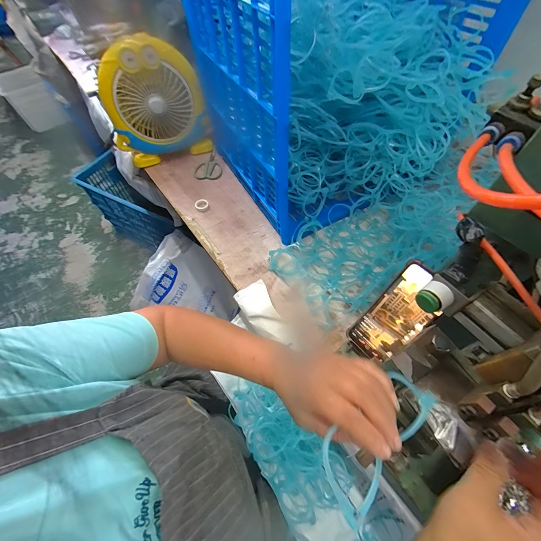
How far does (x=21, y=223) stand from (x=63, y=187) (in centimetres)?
35.1

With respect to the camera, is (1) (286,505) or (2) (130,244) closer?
(1) (286,505)

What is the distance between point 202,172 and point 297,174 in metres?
0.34

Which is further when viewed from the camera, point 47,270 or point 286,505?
point 47,270

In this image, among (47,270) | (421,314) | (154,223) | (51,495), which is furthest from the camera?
(47,270)

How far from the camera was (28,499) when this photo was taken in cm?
15.9

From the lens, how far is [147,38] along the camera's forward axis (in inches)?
22.43

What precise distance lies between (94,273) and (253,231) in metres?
1.25

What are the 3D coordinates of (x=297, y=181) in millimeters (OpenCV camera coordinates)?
(59, -192, 565)

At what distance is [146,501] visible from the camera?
0.681ft

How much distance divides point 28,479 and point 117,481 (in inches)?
2.14

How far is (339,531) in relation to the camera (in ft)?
1.53

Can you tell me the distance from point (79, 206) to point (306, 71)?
1847 mm

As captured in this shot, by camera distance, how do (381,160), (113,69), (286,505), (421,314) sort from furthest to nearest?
(113,69) > (381,160) > (286,505) > (421,314)

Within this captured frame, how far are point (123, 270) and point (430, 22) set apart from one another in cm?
153.8

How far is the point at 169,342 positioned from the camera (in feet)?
1.10

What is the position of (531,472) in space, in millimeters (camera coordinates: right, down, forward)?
(213, 165, 213)

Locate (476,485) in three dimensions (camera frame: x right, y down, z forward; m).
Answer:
(0.171, 0.178, 0.217)

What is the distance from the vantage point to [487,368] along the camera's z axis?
7.87 inches

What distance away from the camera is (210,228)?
0.65 meters

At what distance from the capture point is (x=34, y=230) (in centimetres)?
160.4

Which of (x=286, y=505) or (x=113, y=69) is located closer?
(x=286, y=505)

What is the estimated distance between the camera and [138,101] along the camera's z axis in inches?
26.28
